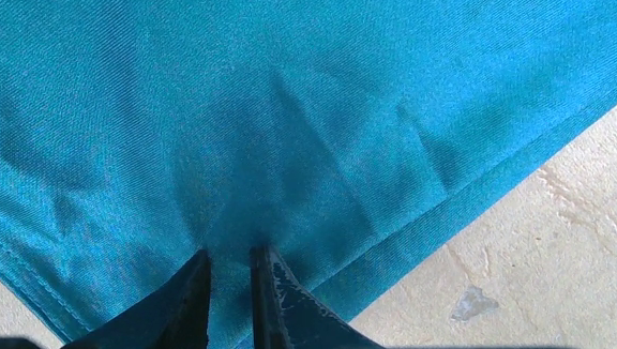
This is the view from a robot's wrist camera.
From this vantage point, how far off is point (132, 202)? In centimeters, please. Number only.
13.1

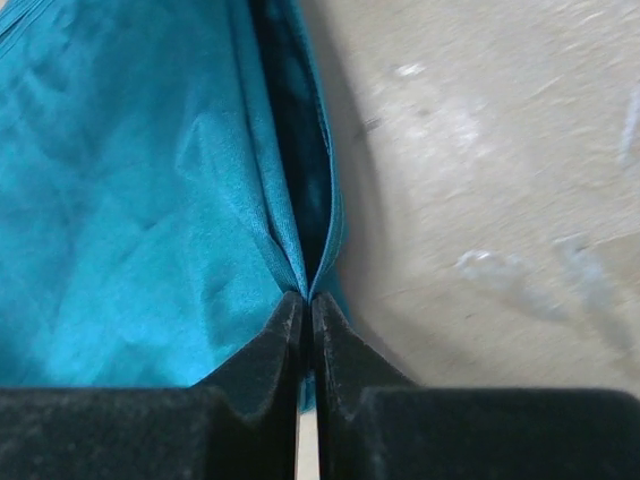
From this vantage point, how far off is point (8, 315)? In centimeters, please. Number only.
27.1

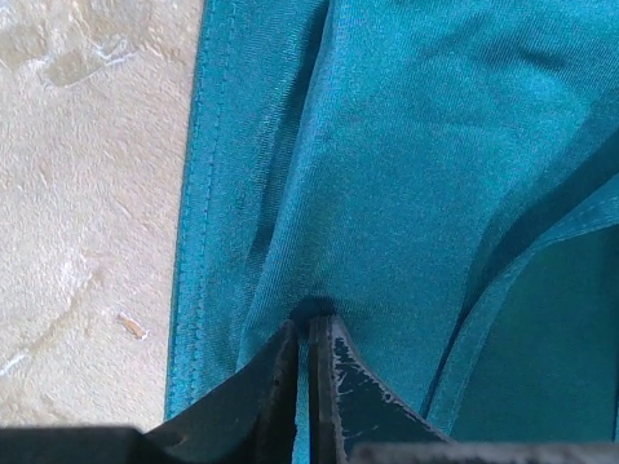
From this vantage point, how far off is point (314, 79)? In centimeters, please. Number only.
13.3

